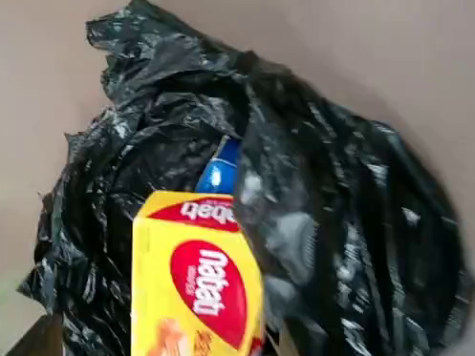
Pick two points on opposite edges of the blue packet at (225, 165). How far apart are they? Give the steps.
Physical span ≈ 4.3 cm
Endpoints: (212, 193), (238, 140)
Span in the image = √((238 − 212)² + (193 − 140)²) = 59 px
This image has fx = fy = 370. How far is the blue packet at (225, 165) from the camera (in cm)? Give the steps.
Distance from the camera = focal length × physical span / span in the image = 370 × 4.3 / 59 = 27.0 cm
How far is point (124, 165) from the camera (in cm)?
36.2
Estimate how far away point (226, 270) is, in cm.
24.0
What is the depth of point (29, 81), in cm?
39.8
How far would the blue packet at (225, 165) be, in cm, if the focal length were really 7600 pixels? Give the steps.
Distance from the camera = focal length × physical span / span in the image = 7600 × 4.3 / 59 = 553.9 cm
